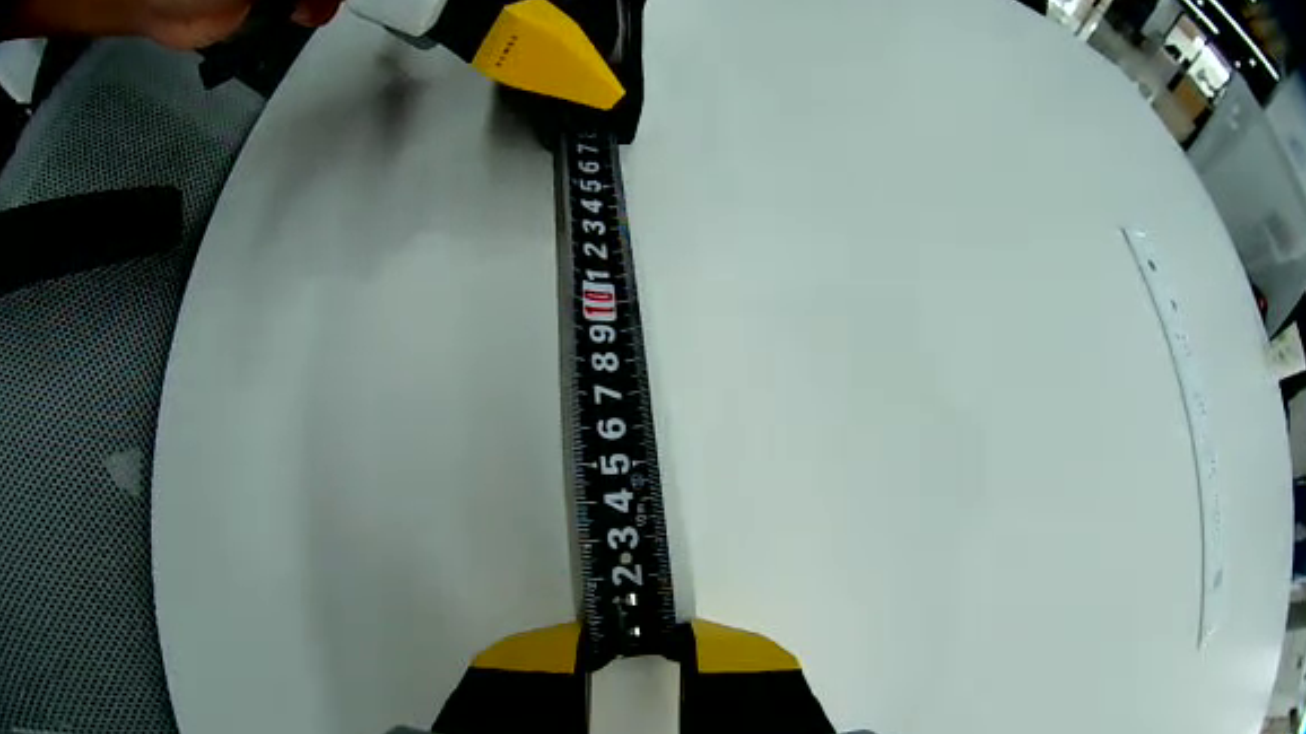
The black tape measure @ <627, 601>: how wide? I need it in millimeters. approximately 22 mm
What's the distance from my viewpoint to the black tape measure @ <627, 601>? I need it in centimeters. approximately 10.7 cm
